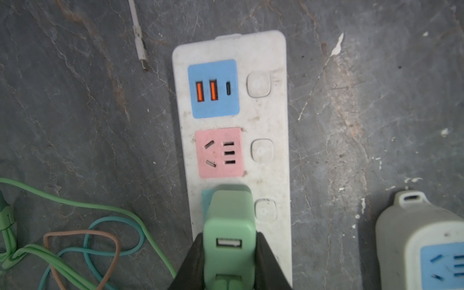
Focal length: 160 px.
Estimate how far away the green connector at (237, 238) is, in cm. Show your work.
Real span ~ 2.5 cm
Opposite edges: (203, 238), (256, 238)
Span in the image = 256 - 203 = 53 px
Depth = focal length * real span / span in the image = 160 * 2.5 / 53 = 7.5 cm
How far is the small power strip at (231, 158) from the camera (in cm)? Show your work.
Real span ~ 7.6 cm
Opposite edges: (184, 160), (288, 157)
Span in the image = sqrt((288 - 184)**2 + (160 - 157)**2) = 104 px
Depth = focal length * real span / span in the image = 160 * 7.6 / 104 = 11.7 cm
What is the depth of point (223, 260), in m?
0.076
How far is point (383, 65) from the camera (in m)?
0.123
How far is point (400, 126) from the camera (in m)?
0.128
